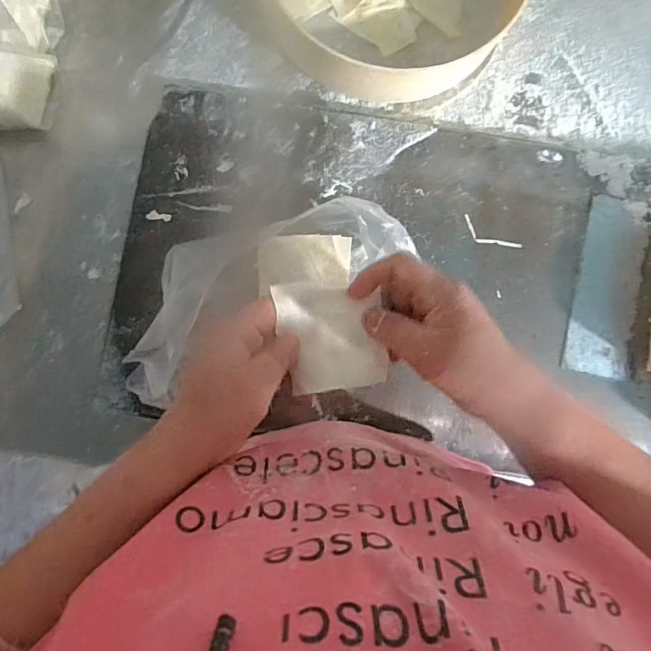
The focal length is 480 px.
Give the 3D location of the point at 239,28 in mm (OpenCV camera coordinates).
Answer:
(-103, -356, 523)

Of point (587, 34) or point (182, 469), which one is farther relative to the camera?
point (587, 34)

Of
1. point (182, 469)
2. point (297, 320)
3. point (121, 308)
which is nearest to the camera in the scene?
point (182, 469)

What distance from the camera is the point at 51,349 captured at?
0.519m

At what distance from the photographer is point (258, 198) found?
509 millimetres

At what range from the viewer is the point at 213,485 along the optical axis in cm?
30.0

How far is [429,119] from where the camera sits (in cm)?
53.4

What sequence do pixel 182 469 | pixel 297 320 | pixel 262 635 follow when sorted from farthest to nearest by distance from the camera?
pixel 297 320
pixel 182 469
pixel 262 635

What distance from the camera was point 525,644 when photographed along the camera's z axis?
21.1cm

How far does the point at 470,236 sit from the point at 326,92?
23.6 cm

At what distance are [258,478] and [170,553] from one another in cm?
6.7

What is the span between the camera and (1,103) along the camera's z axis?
44.0cm

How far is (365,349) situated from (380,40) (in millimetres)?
387

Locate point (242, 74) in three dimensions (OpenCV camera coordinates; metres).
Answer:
(-0.097, -0.297, 0.522)

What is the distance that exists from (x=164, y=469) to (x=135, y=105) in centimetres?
42.0

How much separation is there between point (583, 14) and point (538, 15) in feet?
0.195

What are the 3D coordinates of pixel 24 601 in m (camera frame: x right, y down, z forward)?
(-0.165, 0.148, 0.281)

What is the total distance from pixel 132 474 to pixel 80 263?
315mm

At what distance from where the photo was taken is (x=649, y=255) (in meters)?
0.542

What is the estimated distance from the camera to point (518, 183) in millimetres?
528

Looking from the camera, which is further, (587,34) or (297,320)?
(587,34)

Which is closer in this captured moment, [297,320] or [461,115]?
[297,320]

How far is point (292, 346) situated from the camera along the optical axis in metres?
0.332
